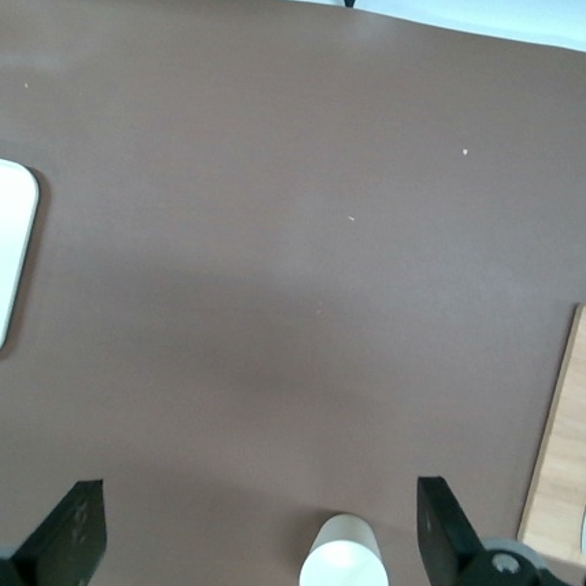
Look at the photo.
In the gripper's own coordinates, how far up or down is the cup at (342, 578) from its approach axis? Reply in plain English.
The up/down offset of the cup at (342, 578) from the tool axis, in the gripper's frame, is 224 mm down.
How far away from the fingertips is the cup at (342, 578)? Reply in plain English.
From the end effector fingertips to the cup at (342, 578) it is 358 mm.
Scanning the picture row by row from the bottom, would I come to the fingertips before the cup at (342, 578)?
No.
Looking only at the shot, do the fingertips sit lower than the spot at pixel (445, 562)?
No.
